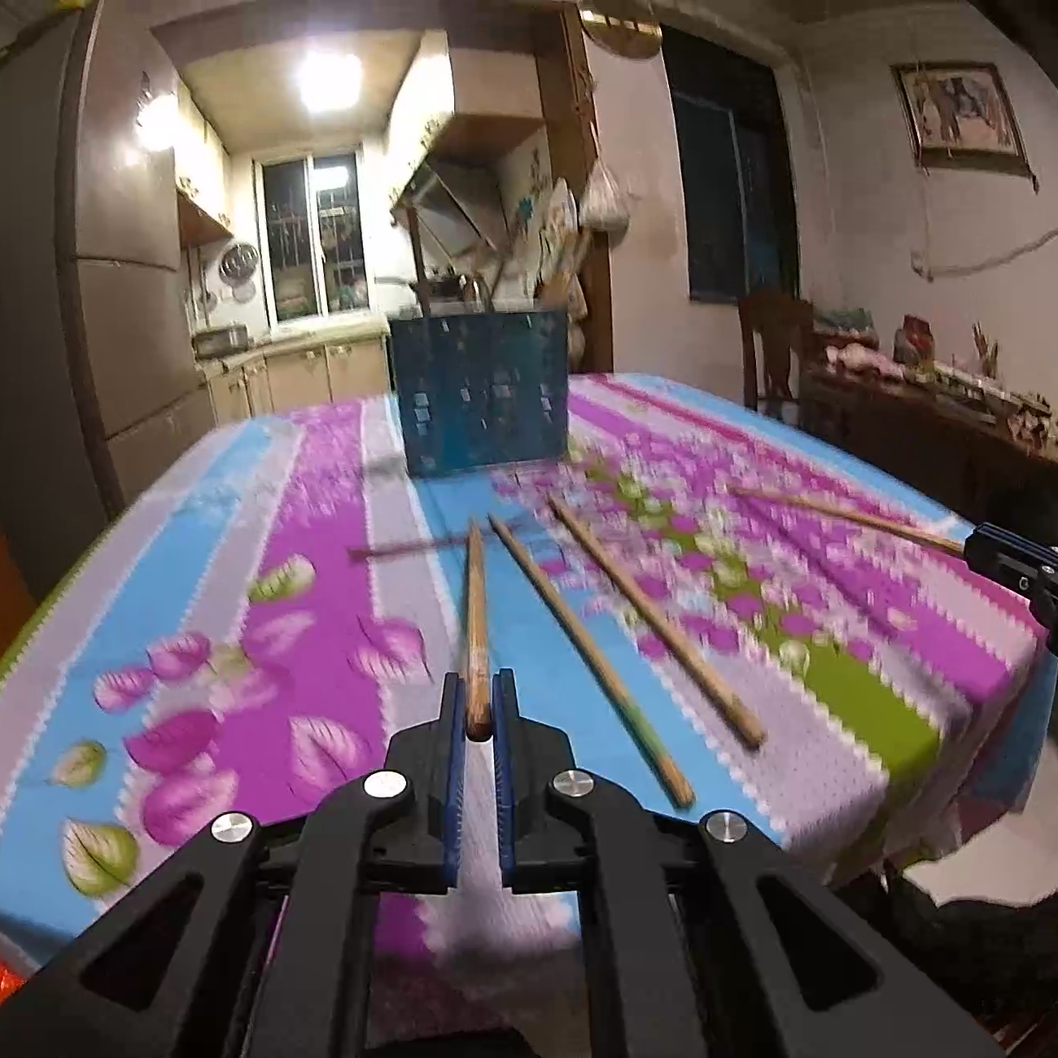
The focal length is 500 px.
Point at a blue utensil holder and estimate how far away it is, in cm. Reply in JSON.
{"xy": [478, 380], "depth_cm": 38.9}
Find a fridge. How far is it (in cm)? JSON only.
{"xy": [85, 387], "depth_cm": 65.0}
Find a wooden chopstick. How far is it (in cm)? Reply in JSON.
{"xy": [727, 703], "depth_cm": 17.4}
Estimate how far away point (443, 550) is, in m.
0.310
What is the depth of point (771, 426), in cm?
54.0
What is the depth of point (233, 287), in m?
2.830
